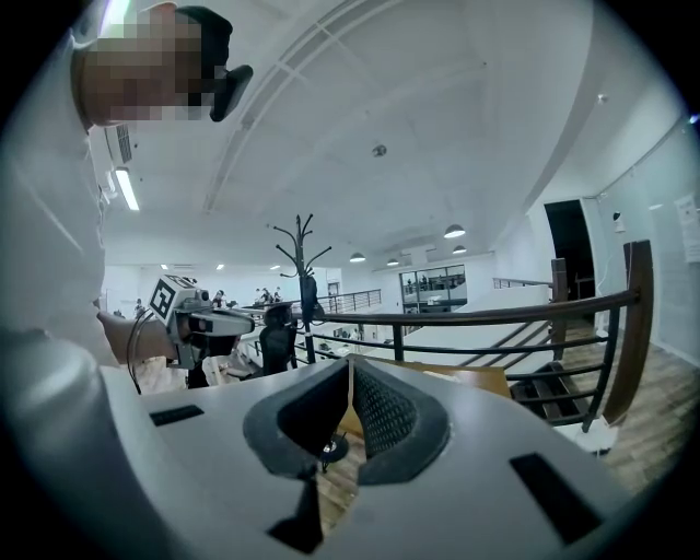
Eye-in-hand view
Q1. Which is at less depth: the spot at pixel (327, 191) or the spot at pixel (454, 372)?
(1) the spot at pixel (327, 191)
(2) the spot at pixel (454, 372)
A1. (2) the spot at pixel (454, 372)

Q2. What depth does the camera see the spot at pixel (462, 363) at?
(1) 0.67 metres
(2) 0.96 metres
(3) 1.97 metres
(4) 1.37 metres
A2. (3) 1.97 metres

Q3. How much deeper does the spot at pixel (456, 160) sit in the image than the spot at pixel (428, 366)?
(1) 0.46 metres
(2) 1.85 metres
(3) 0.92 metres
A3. (2) 1.85 metres

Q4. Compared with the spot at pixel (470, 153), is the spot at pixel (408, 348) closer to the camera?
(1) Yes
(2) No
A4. (1) Yes

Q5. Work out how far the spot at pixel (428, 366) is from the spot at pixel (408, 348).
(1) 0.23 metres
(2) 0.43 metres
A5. (1) 0.23 metres

